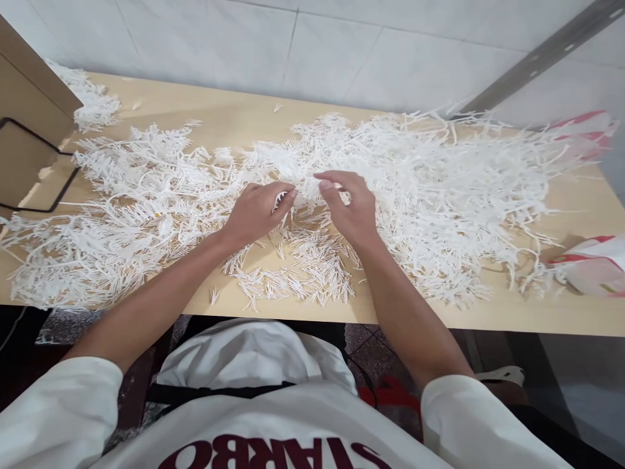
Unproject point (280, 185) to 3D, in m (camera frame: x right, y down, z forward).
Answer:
(-0.041, -0.082, 0.258)

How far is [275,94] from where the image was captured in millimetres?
458

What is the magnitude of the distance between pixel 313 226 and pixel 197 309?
249 millimetres

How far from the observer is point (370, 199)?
0.31 metres

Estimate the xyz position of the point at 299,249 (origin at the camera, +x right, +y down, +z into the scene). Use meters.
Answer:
(-0.022, 0.032, 0.341)

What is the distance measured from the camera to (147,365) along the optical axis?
0.38 m

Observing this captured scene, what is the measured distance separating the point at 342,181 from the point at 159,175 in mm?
267

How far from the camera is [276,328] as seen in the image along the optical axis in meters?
0.40

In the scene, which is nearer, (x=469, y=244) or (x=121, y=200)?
(x=121, y=200)

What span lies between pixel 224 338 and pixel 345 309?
0.23 m

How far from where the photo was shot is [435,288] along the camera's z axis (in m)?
0.40

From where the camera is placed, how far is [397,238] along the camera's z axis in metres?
0.41

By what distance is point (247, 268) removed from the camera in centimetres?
30.5

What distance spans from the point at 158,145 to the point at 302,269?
13.78 inches

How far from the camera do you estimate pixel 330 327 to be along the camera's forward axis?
474 millimetres

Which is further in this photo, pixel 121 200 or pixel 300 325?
pixel 300 325

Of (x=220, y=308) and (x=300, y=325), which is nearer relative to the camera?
(x=220, y=308)

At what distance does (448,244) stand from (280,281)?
308 millimetres

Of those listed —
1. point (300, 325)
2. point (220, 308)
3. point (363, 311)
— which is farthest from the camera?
point (300, 325)

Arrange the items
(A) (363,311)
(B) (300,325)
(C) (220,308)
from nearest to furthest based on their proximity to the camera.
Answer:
(C) (220,308) < (A) (363,311) < (B) (300,325)

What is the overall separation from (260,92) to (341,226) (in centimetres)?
46.0

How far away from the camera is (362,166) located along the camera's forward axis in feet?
1.41

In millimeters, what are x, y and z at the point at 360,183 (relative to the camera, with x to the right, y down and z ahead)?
(61, -91, 301)
